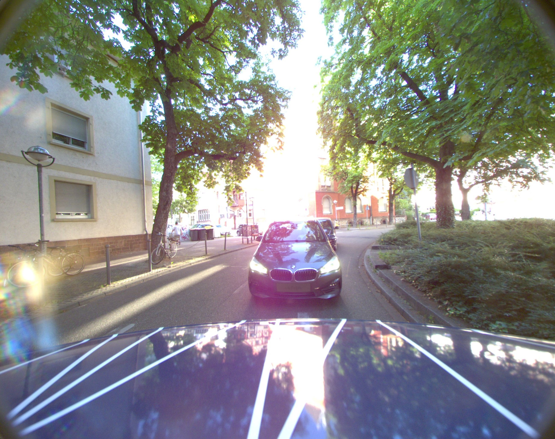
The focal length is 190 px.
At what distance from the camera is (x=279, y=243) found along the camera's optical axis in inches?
210

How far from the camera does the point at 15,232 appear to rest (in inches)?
263

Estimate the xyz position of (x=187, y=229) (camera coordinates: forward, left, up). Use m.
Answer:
(17.95, 8.39, -0.72)

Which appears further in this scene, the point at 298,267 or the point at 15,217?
the point at 15,217

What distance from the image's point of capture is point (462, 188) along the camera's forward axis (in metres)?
15.8

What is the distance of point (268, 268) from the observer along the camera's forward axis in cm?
351

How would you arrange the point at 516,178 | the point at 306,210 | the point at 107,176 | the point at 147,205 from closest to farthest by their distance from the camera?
the point at 107,176 < the point at 147,205 < the point at 516,178 < the point at 306,210

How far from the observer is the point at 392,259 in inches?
214

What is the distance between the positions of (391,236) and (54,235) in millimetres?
14431

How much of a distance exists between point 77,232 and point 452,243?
1326 cm

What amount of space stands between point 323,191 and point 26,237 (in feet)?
84.9

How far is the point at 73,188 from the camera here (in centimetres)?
835

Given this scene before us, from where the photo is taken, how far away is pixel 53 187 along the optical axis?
776 cm

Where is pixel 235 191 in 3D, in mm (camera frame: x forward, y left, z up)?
(12897, 2826, 2023)

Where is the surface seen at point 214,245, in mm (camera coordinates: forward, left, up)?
(13875, 4564, -1689)

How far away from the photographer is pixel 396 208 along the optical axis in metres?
36.1

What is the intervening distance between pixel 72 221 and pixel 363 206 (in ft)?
105

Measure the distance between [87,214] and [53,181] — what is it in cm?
171

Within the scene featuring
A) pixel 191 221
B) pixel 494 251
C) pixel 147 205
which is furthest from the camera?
pixel 191 221

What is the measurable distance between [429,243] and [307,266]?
3.85 m

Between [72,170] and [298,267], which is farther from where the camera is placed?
[72,170]

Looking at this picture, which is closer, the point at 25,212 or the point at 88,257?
the point at 25,212

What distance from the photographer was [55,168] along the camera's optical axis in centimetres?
769
